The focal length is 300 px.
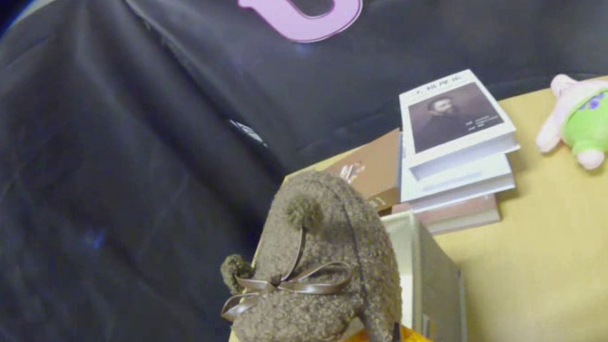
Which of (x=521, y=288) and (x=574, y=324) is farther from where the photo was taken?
(x=521, y=288)

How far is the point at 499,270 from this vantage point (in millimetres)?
298

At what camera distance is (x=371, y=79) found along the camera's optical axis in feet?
2.593

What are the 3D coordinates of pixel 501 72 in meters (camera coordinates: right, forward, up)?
(0.478, 0.613, 0.324)

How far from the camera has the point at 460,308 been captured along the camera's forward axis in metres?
0.285

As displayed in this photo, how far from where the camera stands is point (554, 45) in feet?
1.585

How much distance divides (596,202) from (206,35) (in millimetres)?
1074

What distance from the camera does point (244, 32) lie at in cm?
79.7

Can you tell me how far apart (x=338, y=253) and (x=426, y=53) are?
728 mm

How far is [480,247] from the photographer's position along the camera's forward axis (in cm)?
34.0

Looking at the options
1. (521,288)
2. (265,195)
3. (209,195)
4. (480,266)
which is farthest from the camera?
(265,195)

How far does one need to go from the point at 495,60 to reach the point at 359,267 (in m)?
0.754

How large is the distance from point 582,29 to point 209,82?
108.1 cm

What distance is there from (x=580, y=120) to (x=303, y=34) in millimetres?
706

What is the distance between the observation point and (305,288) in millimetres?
124

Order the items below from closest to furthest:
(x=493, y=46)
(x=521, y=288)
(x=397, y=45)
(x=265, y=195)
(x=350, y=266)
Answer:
(x=350, y=266) → (x=521, y=288) → (x=493, y=46) → (x=397, y=45) → (x=265, y=195)

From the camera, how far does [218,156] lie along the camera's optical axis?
92.4 centimetres

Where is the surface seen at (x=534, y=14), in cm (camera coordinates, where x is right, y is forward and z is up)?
(48.5, 45.5, 47.5)

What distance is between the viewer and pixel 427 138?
0.423 meters

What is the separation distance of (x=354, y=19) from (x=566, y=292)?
79.5 centimetres

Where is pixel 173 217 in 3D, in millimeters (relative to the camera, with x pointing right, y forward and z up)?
(-355, 737, -122)

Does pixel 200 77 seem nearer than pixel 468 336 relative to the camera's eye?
No
